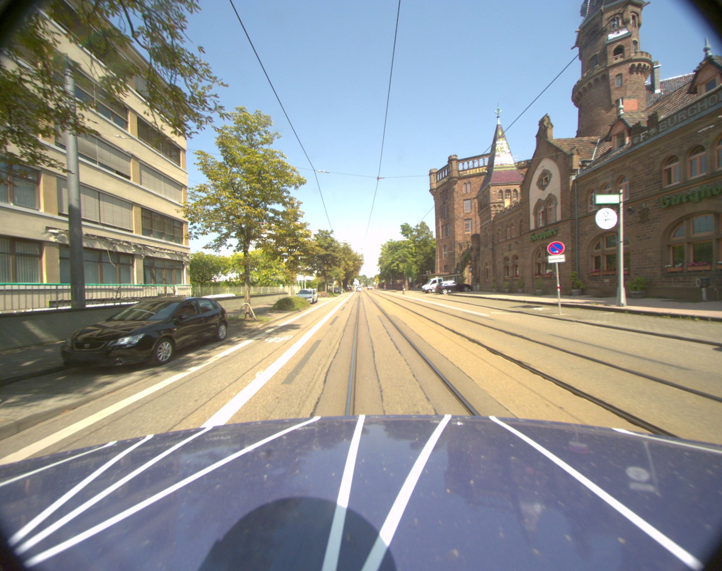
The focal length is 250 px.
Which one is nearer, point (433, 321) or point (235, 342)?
point (235, 342)

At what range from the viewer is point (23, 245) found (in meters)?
14.1

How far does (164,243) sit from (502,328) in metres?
28.1

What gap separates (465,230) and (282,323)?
130ft

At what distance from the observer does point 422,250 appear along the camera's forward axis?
255 feet

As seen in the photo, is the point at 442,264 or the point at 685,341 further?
the point at 442,264

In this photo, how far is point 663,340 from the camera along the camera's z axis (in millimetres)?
6907

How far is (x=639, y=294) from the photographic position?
13.0 metres

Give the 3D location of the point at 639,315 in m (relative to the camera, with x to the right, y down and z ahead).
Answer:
(10.74, 1.04, 9.81)

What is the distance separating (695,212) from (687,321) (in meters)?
6.54

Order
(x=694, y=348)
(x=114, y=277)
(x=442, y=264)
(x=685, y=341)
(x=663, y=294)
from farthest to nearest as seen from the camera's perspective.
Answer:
1. (x=442, y=264)
2. (x=114, y=277)
3. (x=663, y=294)
4. (x=685, y=341)
5. (x=694, y=348)

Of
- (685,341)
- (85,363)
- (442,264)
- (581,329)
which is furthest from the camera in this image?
(442,264)

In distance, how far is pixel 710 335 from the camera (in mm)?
7056

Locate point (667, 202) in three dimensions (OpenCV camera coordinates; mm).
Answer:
(14530, -4088, 12070)

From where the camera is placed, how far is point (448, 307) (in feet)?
58.9

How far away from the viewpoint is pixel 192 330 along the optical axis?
21.7 ft

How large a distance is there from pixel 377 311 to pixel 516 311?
805 centimetres

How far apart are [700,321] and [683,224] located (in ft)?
21.7

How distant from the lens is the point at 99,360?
15.6 feet

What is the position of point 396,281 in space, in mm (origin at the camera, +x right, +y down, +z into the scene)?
(10386, -2026, 77344)

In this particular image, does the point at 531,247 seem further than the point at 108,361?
Yes

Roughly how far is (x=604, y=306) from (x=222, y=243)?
19419 mm

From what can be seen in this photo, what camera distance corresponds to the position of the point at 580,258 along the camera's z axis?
17.0 meters
